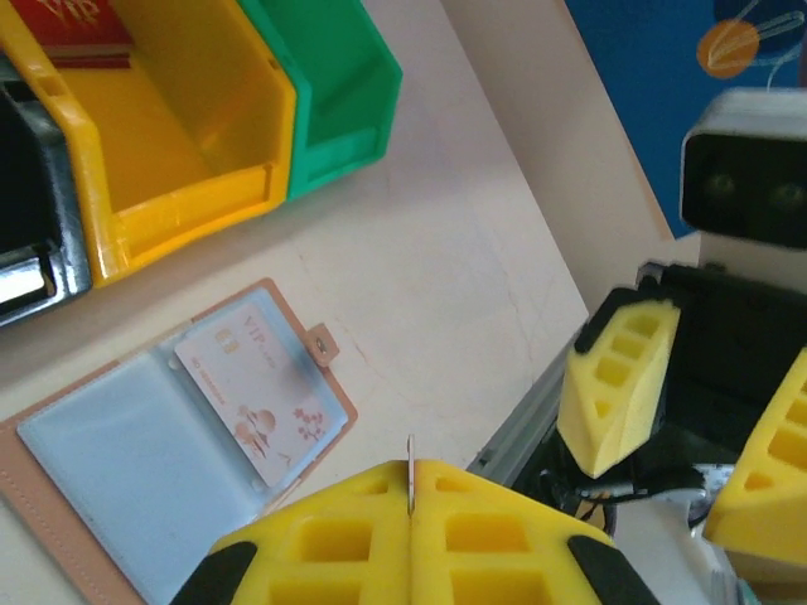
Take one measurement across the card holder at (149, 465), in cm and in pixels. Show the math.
Actual size ~ 13.4 cm
Opposite edges: (83, 520), (307, 352)
Apparent size = sqrt((307 - 83)**2 + (520 - 352)**2) = 280 px
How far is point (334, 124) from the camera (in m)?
0.38
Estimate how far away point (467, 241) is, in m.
0.50
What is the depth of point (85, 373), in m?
0.21
